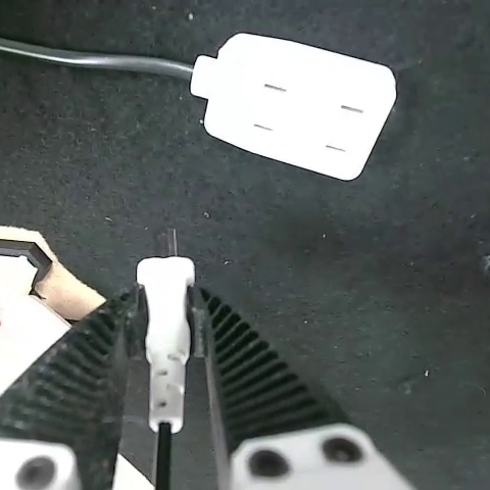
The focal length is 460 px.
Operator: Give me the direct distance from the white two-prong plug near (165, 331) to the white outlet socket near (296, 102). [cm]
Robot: roughly 7.6cm
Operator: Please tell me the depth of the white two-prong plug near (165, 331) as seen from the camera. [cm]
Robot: roughly 12.9cm
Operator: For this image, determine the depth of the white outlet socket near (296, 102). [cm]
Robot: roughly 13.6cm
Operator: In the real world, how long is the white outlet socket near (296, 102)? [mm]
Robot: roughly 58mm
